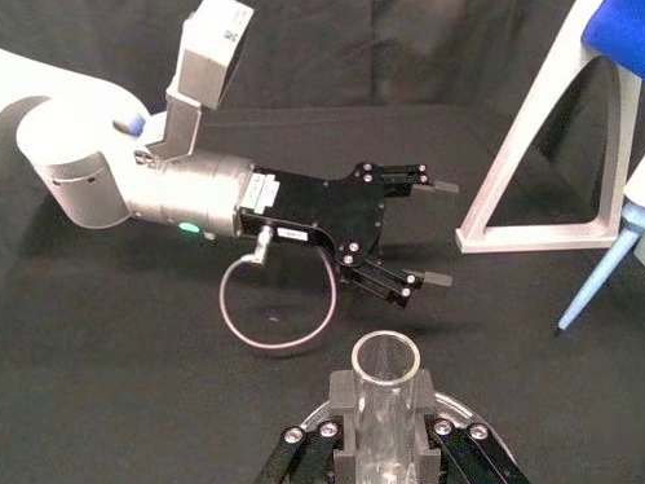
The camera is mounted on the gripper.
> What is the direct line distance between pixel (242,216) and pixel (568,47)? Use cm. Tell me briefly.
Just about 27.8 centimetres.
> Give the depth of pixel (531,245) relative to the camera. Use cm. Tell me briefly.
Roughly 49.6 centimetres.
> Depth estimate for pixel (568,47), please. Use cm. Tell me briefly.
Maybe 37.7 centimetres.
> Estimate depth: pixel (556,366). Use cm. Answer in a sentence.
Its depth is about 39.5 centimetres.
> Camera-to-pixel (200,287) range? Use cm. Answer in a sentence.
Pixel (200,287) sits about 45.2 centimetres away.
